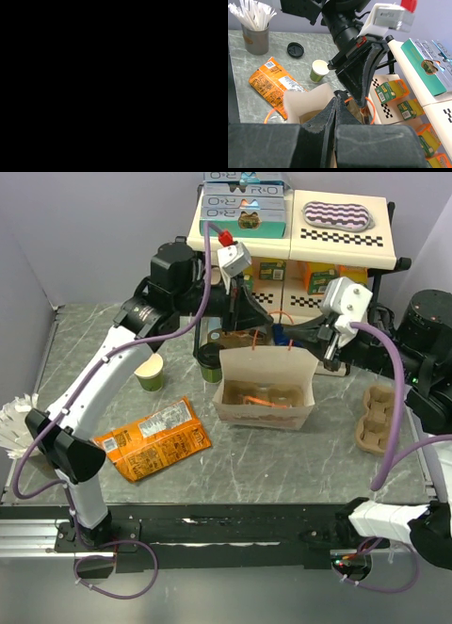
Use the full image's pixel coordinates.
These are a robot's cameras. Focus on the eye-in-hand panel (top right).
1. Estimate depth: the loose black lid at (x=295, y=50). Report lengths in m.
Around 0.783 metres.
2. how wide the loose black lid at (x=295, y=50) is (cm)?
Something like 9.2 centimetres.
